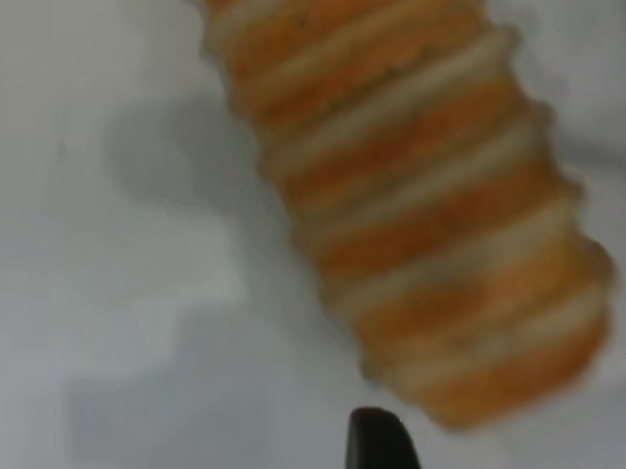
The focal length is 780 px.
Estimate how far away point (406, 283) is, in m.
0.175
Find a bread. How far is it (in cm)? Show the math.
Location: (410, 165)
Endpoints: (292, 215), (542, 105)
Apparent span = sqrt((542 - 292)**2 + (215 - 105)**2) = 273 px
Physical span ~ 6.1 cm
Distance = focal length * physical span / apparent span = 780 * 6.1 / 273 = 17.4 cm
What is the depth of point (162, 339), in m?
0.221
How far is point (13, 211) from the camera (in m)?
0.220
